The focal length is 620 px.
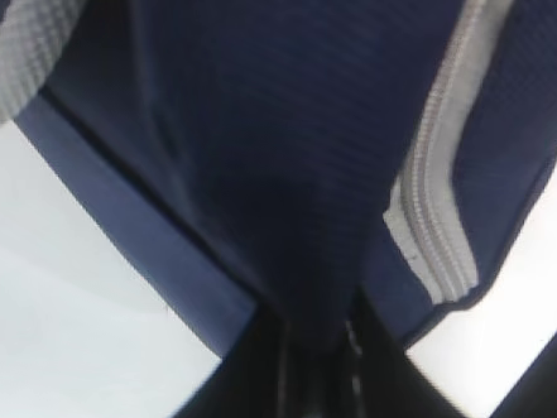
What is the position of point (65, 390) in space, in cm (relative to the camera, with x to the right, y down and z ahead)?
(-9.6, 8.1, 29.3)

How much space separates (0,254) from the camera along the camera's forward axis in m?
0.29

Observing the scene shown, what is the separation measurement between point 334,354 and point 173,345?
21.6cm

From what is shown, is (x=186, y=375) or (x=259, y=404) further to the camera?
(x=186, y=375)

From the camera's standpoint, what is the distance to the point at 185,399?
0.30 m

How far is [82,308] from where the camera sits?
0.29 m

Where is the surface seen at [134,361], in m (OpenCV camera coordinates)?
(-0.066, 0.070, 0.297)

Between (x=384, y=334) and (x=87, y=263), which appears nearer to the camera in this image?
(x=384, y=334)

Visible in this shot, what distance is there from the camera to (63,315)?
0.29 m

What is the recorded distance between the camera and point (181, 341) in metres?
0.30

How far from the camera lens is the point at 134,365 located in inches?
11.68

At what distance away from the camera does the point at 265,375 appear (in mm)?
85

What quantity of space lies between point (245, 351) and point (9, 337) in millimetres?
234

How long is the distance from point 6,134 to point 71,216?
0.05 m

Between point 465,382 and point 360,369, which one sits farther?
point 465,382

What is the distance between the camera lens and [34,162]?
292mm

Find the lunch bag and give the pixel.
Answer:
(278, 66)

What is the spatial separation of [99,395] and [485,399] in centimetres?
18.8
